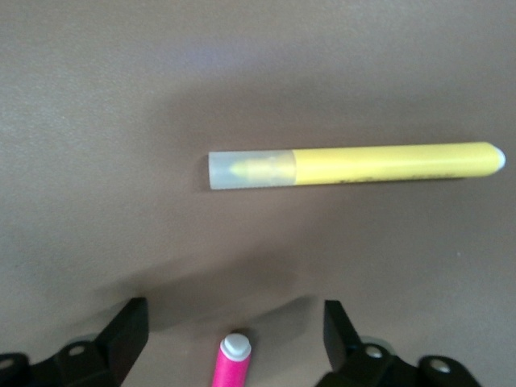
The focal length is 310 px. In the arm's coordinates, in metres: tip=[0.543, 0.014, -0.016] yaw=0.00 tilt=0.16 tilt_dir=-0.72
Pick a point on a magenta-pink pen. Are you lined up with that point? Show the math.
Magenta-pink pen: pixel (234, 356)
Where the gripper would land: (239, 308)
Offset right in the picture ≈ -0.004 m
Offset up in the picture ≈ -0.013 m
Picture right, in the arm's axes = (cos(yaw), sin(yaw)) = (cos(0.00), sin(0.00)) = (1.000, 0.000)
Picture up, in the arm's axes = (-sin(yaw), cos(yaw)) = (0.000, 1.000)
Move = offset right × picture right + offset up × picture up = -0.004 × (1.000, 0.000) + (-0.013) × (0.000, 1.000) = (-0.004, -0.013) m
Target = tip + move = (0.543, 0.014) + (-0.004, -0.013) = (0.539, 0.001) m
Distance to move = √((-0.004)² + (-0.013)²) = 0.014 m
Lined up (within 0.02 m)? 0.014 < 0.02, so yes
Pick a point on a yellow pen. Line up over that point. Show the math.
Yellow pen: pixel (332, 165)
Where the gripper would land: (239, 308)
Offset right in the picture ≈ 0.039 m
Offset up in the picture ≈ 0.077 m
Picture right, in the arm's axes = (cos(yaw), sin(yaw)) = (cos(0.00), sin(0.00)) = (1.000, 0.000)
Picture up, in the arm's axes = (-sin(yaw), cos(yaw)) = (0.000, 1.000)
Move = offset right × picture right + offset up × picture up = 0.039 × (1.000, 0.000) + 0.077 × (0.000, 1.000) = (0.039, 0.077) m
Target = tip + move = (0.543, 0.014) + (0.039, 0.077) = (0.582, 0.091) m
Distance to move = √(0.039² + 0.077²) = 0.086 m
Lined up before the move (within 0.02 m)? 0.086 ≥ 0.02, so no
